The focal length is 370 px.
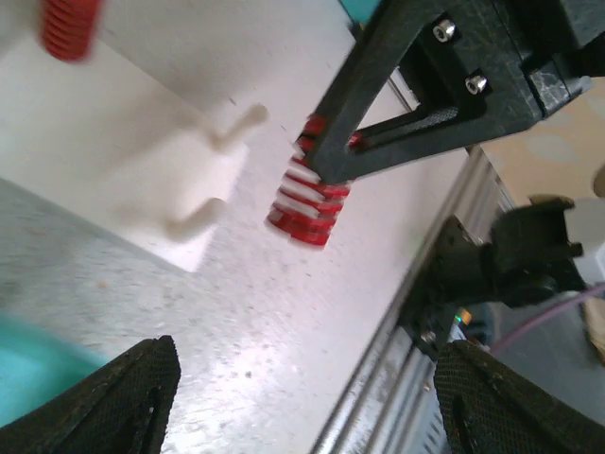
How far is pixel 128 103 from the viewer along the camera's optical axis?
0.262 meters

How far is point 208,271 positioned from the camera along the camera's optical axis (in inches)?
10.79

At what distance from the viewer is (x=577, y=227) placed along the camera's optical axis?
0.289 m

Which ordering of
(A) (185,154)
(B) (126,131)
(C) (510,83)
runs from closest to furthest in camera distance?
(C) (510,83) < (B) (126,131) < (A) (185,154)

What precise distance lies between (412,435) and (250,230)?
0.259 meters

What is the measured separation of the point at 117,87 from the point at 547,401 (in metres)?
0.297

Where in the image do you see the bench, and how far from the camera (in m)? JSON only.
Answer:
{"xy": [235, 359], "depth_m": 0.270}

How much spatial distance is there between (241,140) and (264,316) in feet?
0.499

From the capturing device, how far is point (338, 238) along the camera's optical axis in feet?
1.212

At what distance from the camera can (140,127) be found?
263 mm

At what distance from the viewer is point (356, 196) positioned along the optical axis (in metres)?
0.405

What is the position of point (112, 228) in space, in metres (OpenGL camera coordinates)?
(-0.128, 0.002, -0.240)

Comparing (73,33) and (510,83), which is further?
(73,33)

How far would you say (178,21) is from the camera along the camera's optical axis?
0.320 metres

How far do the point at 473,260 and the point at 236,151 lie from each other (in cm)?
26.1

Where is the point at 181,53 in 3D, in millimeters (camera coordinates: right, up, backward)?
(-108, 152, -313)

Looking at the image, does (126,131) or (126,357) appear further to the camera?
(126,131)

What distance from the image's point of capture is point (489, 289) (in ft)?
1.204
